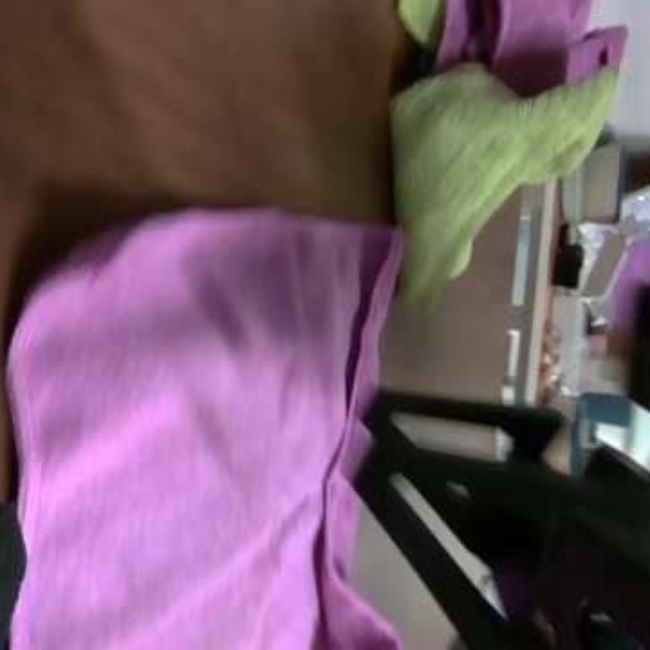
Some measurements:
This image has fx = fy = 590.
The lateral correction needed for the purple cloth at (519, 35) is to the right.
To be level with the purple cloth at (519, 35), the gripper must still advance 14 inches.
